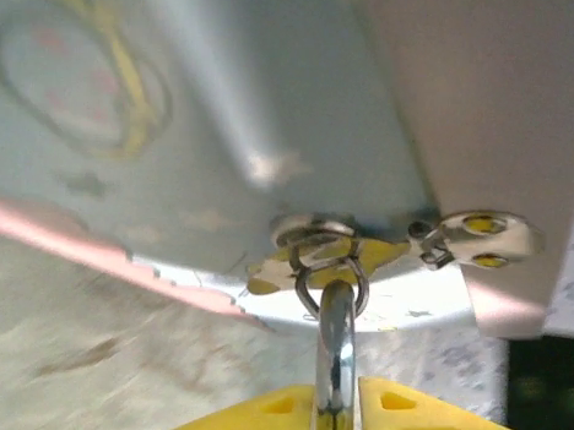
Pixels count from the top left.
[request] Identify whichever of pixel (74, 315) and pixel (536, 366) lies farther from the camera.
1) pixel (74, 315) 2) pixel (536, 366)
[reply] 2
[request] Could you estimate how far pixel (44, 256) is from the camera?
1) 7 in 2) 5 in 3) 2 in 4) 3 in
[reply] 2
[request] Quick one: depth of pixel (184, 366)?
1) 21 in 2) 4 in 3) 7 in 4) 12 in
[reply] 3
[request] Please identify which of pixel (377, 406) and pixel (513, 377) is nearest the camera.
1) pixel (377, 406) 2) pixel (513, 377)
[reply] 1
